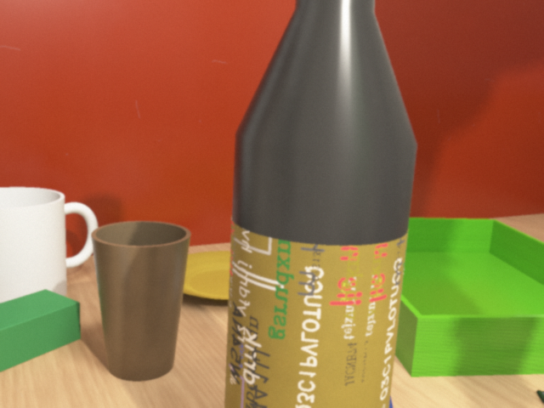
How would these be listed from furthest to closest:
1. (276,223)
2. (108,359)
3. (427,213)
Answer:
(427,213) > (108,359) > (276,223)

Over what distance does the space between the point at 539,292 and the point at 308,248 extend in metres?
0.482

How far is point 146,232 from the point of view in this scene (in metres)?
0.426

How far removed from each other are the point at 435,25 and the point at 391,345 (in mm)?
683

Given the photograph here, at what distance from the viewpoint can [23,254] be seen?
0.482m

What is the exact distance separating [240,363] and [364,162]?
3.90 inches

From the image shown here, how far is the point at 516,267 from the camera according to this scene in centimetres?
68.1

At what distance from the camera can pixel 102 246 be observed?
0.369m

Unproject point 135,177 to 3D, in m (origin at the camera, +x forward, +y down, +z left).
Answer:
(0.659, -0.031, 0.158)

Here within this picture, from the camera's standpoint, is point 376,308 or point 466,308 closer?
point 376,308

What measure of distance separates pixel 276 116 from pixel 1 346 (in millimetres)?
292

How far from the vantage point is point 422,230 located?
724 mm

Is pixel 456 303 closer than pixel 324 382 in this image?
No

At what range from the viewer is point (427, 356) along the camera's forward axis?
0.417 meters

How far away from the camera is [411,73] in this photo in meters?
0.814

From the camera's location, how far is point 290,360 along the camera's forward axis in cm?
22.2

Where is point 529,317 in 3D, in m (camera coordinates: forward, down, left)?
(0.422, 0.084, -0.191)
